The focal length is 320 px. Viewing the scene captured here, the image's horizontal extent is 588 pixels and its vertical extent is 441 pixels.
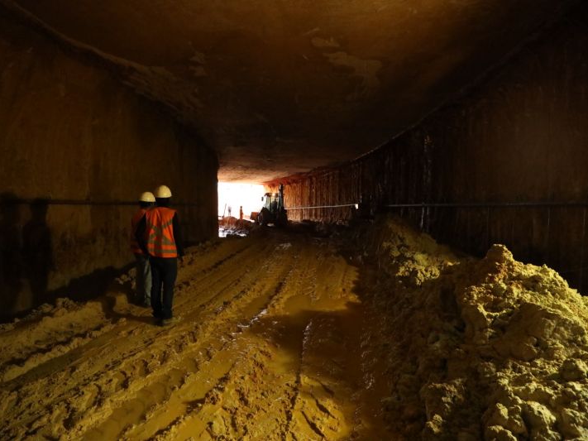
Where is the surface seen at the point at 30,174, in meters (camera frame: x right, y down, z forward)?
(-3.73, -0.65, 4.42)

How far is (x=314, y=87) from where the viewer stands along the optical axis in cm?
645

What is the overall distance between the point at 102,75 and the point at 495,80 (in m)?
6.73

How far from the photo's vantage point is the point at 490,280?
3.09 meters

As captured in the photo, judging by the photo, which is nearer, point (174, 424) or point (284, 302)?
point (174, 424)

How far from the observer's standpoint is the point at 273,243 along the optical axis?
10.0 meters

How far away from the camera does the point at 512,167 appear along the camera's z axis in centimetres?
497

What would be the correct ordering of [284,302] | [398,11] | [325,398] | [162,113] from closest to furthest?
[325,398]
[398,11]
[284,302]
[162,113]

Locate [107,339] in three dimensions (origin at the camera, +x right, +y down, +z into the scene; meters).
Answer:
(-2.26, 1.45, 3.81)

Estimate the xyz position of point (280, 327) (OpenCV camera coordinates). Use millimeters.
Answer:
(-178, 1402, 4158)

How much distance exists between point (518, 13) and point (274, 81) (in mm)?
3870

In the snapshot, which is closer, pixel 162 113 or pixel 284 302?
pixel 284 302

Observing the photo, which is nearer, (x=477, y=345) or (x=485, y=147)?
(x=477, y=345)

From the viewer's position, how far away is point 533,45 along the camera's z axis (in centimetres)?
455

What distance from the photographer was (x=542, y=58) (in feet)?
14.6

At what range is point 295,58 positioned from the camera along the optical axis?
208 inches

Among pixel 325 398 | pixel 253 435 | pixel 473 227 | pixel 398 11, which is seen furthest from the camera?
pixel 473 227

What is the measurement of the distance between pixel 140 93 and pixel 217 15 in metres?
3.32

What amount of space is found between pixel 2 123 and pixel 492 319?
5980mm

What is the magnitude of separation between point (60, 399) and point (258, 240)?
8.05 meters

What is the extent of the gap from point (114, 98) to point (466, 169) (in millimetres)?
6851

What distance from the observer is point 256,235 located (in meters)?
11.8

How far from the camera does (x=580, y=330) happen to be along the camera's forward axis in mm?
2260
